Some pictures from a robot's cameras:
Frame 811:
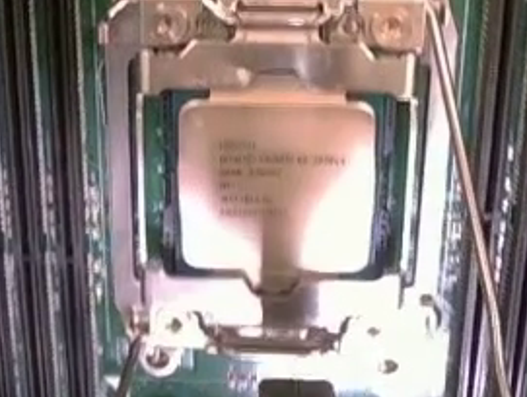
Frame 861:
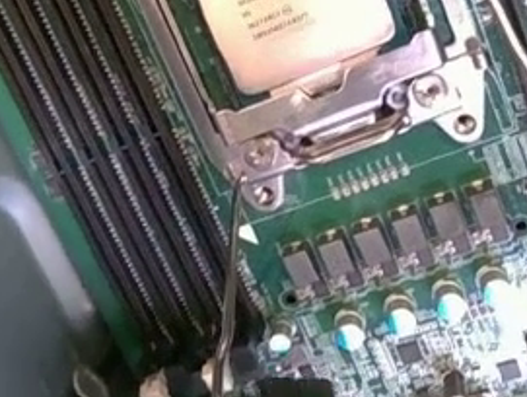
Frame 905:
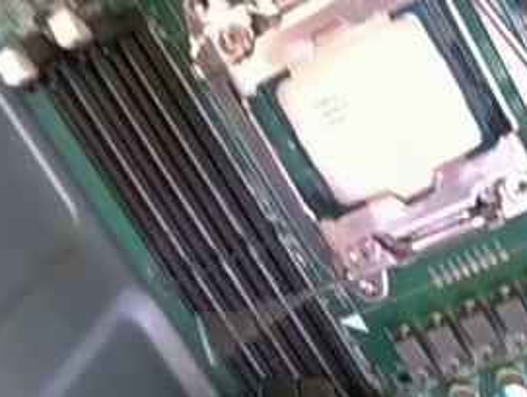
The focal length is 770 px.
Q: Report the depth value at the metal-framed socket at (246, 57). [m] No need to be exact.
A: 0.20
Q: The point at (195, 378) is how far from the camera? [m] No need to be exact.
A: 0.25
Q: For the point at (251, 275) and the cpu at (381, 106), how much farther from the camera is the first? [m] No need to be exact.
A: 0.03
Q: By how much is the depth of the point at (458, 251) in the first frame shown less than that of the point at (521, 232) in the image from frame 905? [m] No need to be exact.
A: 0.03
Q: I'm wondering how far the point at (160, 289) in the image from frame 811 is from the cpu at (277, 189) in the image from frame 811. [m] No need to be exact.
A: 0.04
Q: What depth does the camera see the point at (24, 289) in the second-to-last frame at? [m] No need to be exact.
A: 0.21
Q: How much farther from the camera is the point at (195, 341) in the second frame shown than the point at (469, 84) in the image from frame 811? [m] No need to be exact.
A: 0.06
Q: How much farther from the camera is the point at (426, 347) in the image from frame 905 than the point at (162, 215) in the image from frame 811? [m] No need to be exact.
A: 0.05
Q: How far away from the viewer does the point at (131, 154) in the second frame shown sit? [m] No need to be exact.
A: 0.21
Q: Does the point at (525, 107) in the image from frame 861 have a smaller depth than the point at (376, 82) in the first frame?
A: No
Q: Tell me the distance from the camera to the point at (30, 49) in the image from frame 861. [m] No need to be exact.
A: 0.20
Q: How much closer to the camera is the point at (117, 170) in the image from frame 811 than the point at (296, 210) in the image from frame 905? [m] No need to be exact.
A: 0.05
